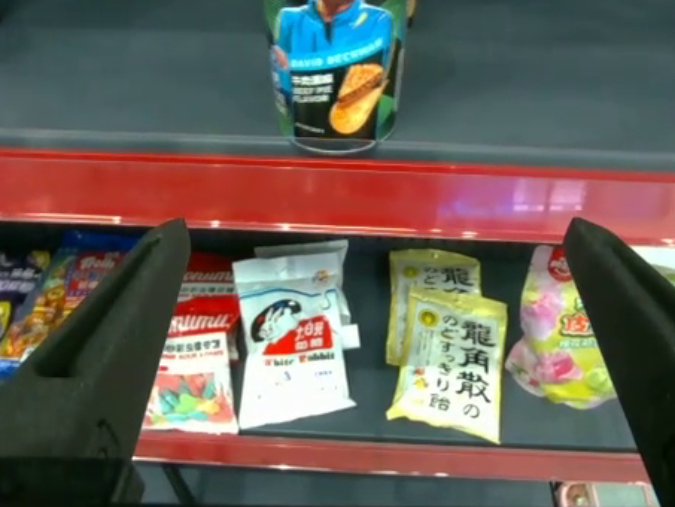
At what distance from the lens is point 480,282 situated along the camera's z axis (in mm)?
713

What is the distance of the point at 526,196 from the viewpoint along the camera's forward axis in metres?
0.261

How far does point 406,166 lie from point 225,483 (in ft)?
2.781

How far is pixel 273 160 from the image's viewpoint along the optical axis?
256 mm

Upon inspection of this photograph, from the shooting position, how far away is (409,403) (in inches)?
22.95

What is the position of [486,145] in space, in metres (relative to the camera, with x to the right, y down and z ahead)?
(0.078, -0.057, 0.260)

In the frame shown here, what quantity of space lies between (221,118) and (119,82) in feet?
0.281

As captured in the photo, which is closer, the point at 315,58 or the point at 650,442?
the point at 650,442

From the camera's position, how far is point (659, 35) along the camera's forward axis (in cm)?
36.4

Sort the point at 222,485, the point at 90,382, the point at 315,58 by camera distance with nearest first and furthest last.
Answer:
the point at 90,382
the point at 315,58
the point at 222,485

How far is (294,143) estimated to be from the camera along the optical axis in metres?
0.257

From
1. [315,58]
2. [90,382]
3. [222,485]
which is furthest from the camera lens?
[222,485]

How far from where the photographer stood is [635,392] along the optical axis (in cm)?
9.6

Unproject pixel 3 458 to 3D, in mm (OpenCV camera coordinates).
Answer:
(-43, 27, 63)

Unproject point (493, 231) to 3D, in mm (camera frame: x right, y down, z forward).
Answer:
(85, -11, 268)

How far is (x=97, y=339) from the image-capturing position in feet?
0.280

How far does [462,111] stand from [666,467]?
23.1 cm

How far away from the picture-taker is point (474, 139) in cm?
26.4

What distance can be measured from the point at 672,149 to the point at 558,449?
43.0 cm

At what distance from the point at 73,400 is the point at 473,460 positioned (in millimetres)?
588

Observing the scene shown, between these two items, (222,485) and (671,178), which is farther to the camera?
(222,485)

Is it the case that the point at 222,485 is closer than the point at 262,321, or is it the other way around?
the point at 262,321

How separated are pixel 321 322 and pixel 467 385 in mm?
194
